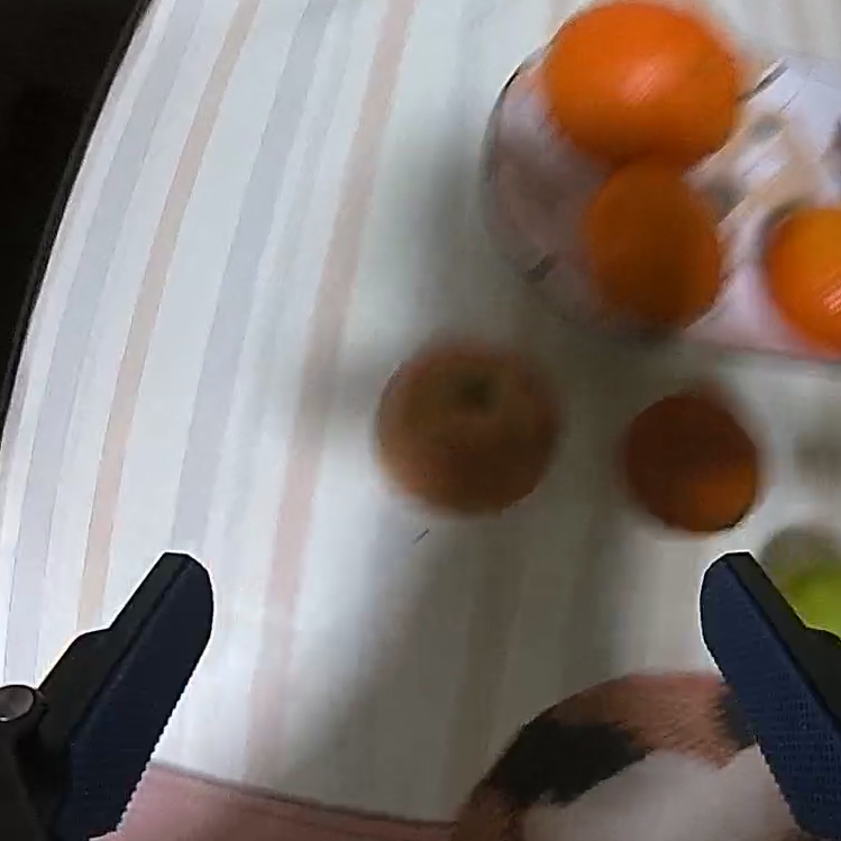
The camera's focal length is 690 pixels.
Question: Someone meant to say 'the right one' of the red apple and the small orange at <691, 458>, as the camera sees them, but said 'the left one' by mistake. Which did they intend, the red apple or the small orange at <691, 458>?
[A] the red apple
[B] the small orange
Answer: [B]

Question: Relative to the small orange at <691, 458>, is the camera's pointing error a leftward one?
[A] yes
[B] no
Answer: [A]

